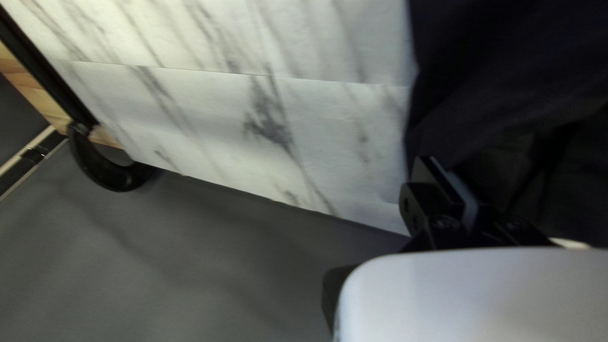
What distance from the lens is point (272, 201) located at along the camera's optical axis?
39.6cm

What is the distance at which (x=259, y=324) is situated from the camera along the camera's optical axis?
0.304m

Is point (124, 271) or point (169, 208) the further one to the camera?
point (169, 208)

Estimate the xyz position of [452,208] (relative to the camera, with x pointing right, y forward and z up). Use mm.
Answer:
(51, 119, -13)

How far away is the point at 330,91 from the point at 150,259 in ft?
1.050

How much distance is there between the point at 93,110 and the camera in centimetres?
39.0

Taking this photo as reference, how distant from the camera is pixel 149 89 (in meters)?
0.306

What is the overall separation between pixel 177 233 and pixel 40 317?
194mm

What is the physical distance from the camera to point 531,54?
0.139 m

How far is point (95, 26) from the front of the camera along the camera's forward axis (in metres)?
0.270

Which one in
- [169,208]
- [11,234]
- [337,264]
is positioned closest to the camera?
[337,264]

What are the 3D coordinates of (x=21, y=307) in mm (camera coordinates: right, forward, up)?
(-364, 430, -176)

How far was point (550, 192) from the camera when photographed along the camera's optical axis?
18.6 cm

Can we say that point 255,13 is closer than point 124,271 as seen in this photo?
Yes

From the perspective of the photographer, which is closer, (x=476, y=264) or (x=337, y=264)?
(x=476, y=264)

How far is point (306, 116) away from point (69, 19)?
218 mm

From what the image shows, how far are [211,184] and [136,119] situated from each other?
13.6 cm

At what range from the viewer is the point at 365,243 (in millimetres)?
329

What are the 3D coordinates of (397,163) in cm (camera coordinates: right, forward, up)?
(6.5, 23.9, 0.5)

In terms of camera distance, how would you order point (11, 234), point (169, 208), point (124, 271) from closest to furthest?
point (124, 271) → point (169, 208) → point (11, 234)

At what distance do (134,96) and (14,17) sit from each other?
129 mm

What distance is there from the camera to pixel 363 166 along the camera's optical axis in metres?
0.258

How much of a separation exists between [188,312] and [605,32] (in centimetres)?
36.2
